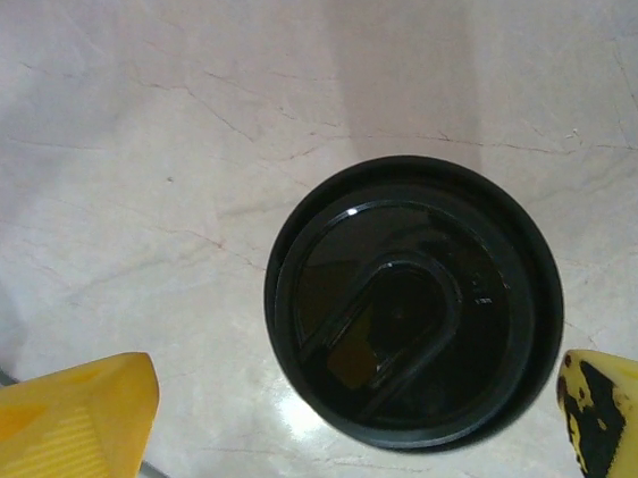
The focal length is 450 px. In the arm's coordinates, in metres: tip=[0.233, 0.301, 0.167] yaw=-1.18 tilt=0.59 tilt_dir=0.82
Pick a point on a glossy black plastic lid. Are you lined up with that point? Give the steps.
Glossy black plastic lid: pixel (413, 301)
Spot straight below the gripper: (384, 343)
Gap right in the picture ≈ 0.008 m
Gap up in the picture ≈ 0.012 m
Picture right, in the arm's axes = (cos(yaw), sin(yaw)) = (cos(-1.18), sin(-1.18)) = (0.381, -0.925)
Picture up, in the arm's axes = (-sin(yaw), cos(yaw)) = (0.925, 0.381)
Move = gap right · picture right + gap up · picture up = 0.008 · (0.381, -0.925) + 0.012 · (0.925, 0.381) = (0.014, -0.003) m
New position = tip + move = (0.233, 0.301) + (0.014, -0.003) = (0.247, 0.298) m
Length of the move = √(0.014² + (-0.003)²) = 0.014 m
Lined up (within 0.02 m)? 0.014 < 0.02, so yes
